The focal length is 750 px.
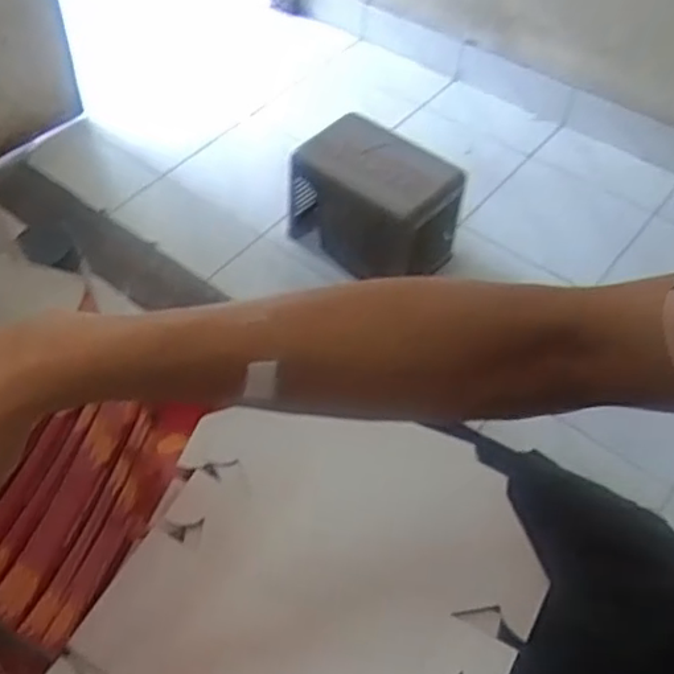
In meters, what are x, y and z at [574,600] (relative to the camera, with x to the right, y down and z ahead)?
(0.174, 0.195, 0.569)

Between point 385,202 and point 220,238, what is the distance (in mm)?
462

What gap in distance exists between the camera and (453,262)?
155.8 centimetres

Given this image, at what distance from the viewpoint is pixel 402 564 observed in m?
0.601

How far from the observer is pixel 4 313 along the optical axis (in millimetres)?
498

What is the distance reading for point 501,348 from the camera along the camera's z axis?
37.7 centimetres

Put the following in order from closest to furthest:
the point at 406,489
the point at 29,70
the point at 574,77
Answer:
1. the point at 406,489
2. the point at 29,70
3. the point at 574,77

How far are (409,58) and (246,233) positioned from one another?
0.714 m

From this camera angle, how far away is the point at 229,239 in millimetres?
1648

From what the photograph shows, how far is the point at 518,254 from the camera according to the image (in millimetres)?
1620

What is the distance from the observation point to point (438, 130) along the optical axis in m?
1.730

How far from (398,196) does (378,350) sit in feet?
3.246

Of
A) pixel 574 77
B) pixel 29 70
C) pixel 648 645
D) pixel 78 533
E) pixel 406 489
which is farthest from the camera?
pixel 574 77

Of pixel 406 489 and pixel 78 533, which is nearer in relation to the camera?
pixel 78 533

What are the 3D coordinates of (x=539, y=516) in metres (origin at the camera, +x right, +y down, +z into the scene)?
(0.159, 0.142, 0.608)

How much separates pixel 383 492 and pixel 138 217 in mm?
1151

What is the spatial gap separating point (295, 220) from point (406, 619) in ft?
3.684

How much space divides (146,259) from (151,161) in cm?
34.3

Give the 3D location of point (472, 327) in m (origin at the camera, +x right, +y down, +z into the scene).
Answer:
(0.066, -0.005, 0.376)

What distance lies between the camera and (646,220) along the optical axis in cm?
161.1

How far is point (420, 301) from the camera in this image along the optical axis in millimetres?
380

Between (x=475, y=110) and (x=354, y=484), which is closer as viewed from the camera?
(x=354, y=484)

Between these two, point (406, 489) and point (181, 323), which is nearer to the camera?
point (181, 323)
